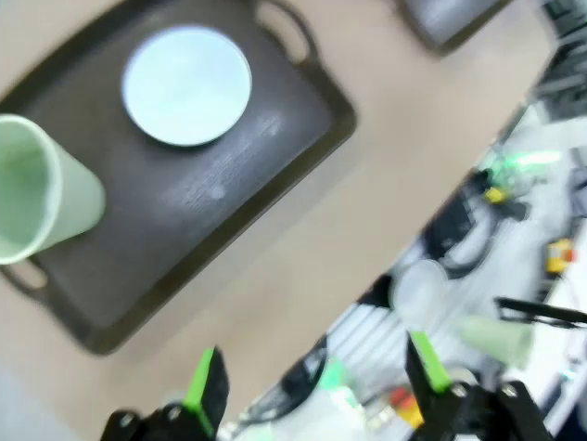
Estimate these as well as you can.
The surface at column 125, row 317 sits 0.299 meters from the camera.
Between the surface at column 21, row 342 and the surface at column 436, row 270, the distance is 0.618 meters.
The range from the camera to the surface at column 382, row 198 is 0.406 meters.
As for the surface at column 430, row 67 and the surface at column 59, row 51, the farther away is the surface at column 430, row 67.
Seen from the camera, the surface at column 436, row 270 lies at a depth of 0.546 meters.
